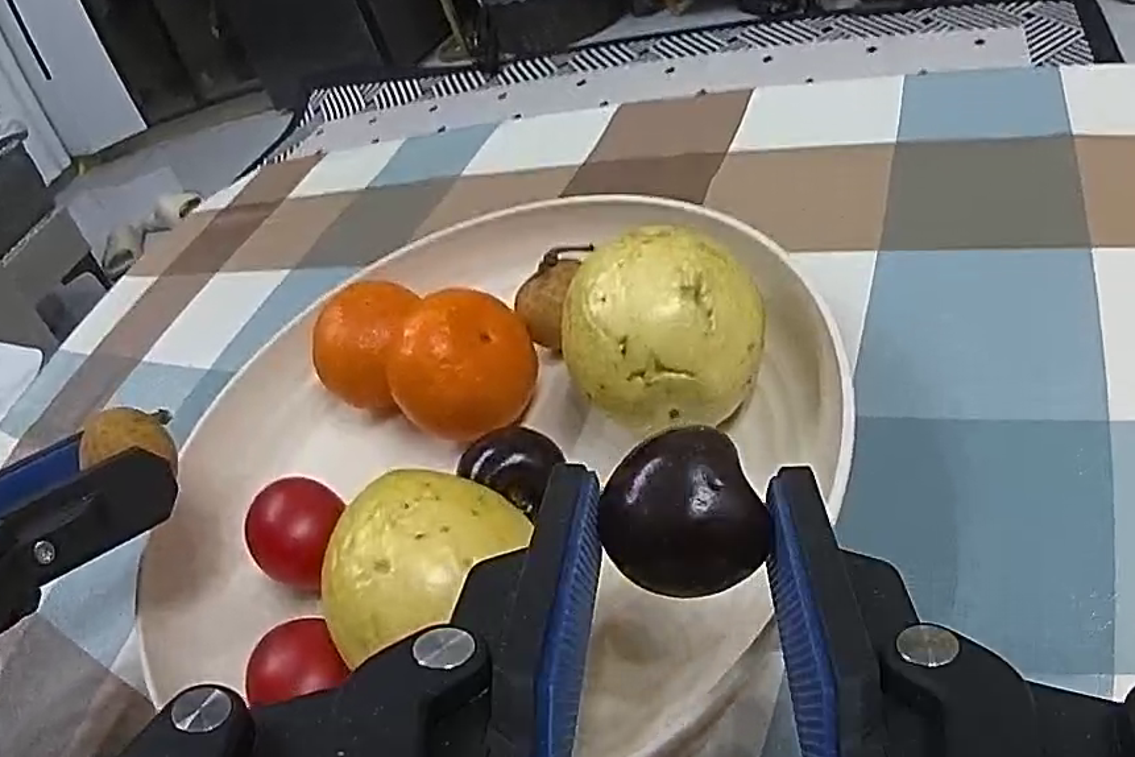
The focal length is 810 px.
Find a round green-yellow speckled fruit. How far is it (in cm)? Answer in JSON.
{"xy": [659, 317], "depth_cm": 17.9}
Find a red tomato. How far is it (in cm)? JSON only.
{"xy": [294, 513], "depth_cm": 18.5}
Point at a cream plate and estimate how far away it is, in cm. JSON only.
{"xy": [667, 662], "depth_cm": 15.8}
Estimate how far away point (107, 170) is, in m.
2.677
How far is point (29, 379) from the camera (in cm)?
58.3
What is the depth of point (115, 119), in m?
2.597
